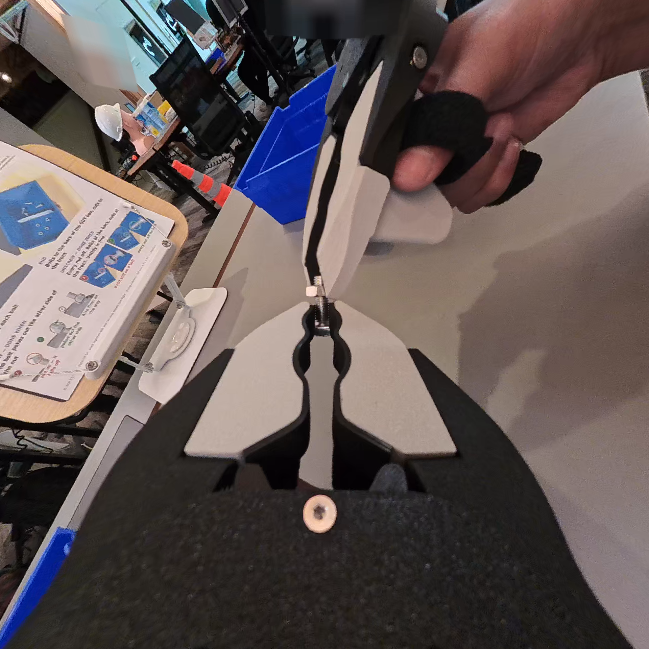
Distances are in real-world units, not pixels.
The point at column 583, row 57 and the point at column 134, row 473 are 24 cm apart.
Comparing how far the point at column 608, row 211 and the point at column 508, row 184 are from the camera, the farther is the point at column 608, row 211.
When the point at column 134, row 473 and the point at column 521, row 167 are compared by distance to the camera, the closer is the point at column 134, row 473.
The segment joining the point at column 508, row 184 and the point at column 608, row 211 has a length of 13 cm.
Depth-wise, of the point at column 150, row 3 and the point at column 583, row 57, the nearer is the point at column 583, row 57.
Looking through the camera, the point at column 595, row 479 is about 16 cm away.
